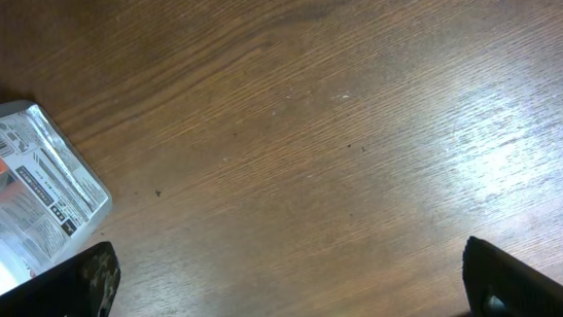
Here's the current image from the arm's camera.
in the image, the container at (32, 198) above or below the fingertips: Above.
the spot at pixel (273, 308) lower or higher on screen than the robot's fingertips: Lower.
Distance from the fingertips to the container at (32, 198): 19.7cm.
